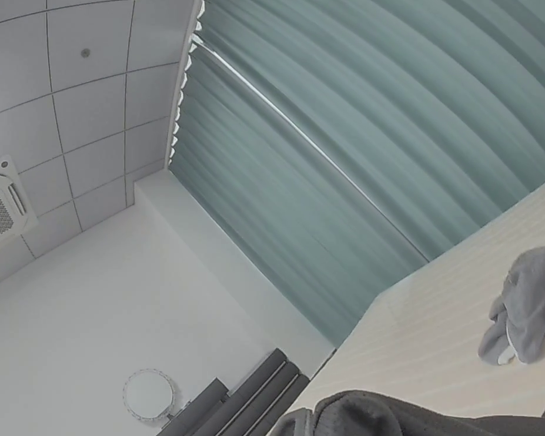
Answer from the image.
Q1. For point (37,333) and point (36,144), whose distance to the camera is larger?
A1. point (37,333)

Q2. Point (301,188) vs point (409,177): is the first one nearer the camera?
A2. nope

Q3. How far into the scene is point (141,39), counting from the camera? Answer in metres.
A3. 2.10 meters

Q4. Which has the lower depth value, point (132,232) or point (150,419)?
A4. point (150,419)

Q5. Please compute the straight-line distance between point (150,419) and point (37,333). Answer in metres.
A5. 1.40 meters

